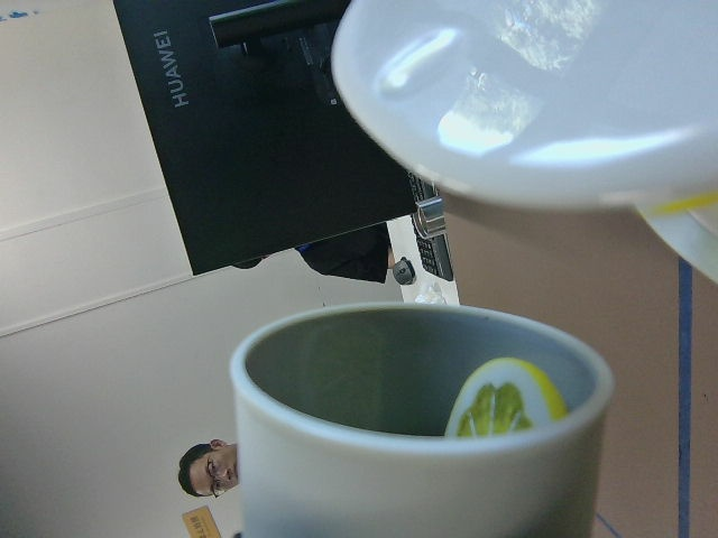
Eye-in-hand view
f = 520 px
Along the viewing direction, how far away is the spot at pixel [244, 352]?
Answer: around 125 mm
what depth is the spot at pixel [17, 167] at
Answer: around 2244 mm
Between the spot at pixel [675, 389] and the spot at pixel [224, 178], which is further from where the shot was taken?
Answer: the spot at pixel [224, 178]
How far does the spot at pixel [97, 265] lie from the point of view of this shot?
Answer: around 2418 mm
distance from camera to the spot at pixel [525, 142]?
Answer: around 151 mm
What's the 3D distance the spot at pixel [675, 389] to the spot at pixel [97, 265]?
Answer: around 2508 mm
